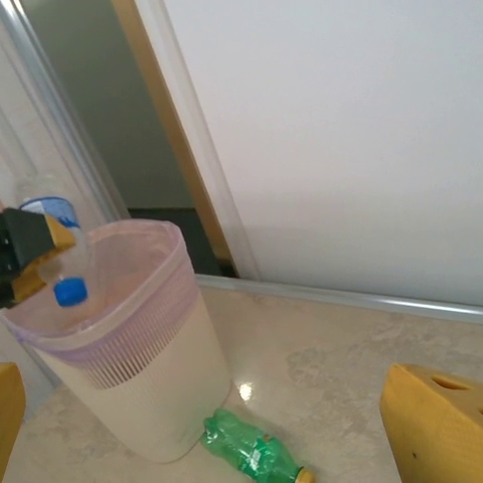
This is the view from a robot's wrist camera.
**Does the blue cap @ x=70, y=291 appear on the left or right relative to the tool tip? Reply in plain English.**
To line up with the blue cap @ x=70, y=291, the gripper must shift left.

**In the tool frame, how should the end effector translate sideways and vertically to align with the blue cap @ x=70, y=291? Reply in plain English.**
The alignment correction needed for the blue cap @ x=70, y=291 in the gripper's frame is 12.8 cm left and 14.6 cm down.

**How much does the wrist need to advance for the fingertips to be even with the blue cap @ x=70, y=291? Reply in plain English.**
Only counting the approach direction, the blue cap @ x=70, y=291 is forward of the fingertip plane by 25.1 cm.

